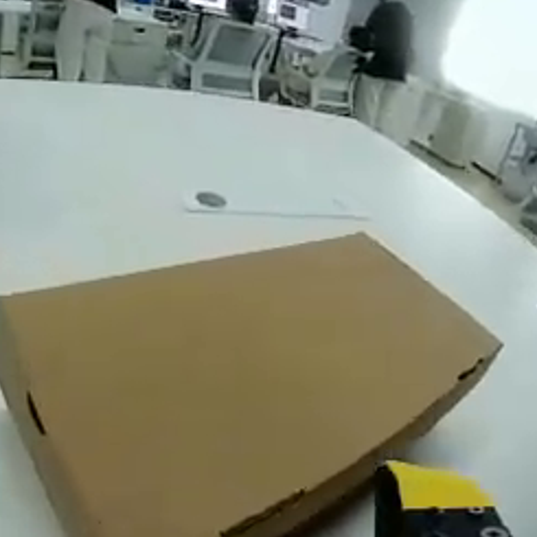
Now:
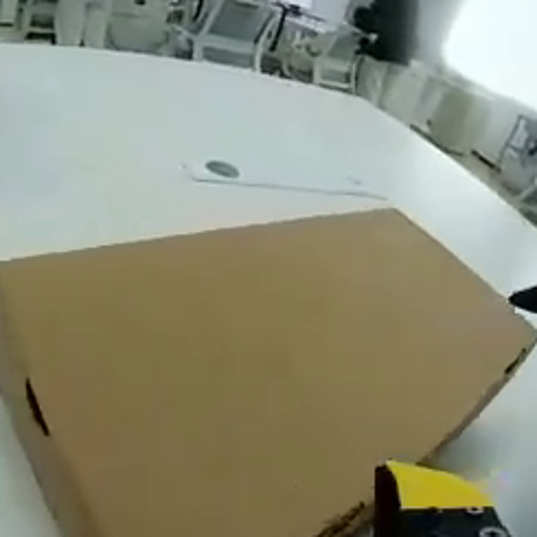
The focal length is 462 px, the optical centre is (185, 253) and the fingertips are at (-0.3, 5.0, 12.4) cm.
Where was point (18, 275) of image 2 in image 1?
[24, 307]
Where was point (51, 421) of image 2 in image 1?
[48, 425]
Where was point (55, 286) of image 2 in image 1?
[59, 316]
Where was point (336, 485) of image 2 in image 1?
[296, 469]
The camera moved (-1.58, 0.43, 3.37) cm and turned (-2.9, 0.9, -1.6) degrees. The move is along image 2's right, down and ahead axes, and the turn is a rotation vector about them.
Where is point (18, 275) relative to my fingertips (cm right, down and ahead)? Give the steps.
In image 1: (24, 307)
Lens distortion: small
Without the rotation = (24, 307) rotated by (2.9, -0.9, 1.6) degrees = (15, 279)
Shift in y = 279 - 275 = 4 px, too small to triangulate
Depth by eye ≈ 18.7 cm
Right of the camera ≈ -7.1 cm
Down from the camera ≈ 0.9 cm
Offset = (right, down, depth) - fingertips = (-7.1, 0.9, 18.7) - (-0.3, 5.0, 12.4) = (-6.8, -4.1, 6.3) cm
Is that point where the fingertips would close? no
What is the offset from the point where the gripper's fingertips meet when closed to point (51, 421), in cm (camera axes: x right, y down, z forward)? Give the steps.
In image 1: (48, 425)
Lens distortion: too large to triangulate
Depth by eye ≈ 13.8 cm
Right of the camera ≈ -4.3 cm
Down from the camera ≈ 5.4 cm
Offset = (right, down, depth) - fingertips = (-4.3, 5.4, 13.8) - (-0.3, 5.0, 12.4) = (-4.0, 0.4, 1.4) cm
Is that point where the fingertips would close? maybe
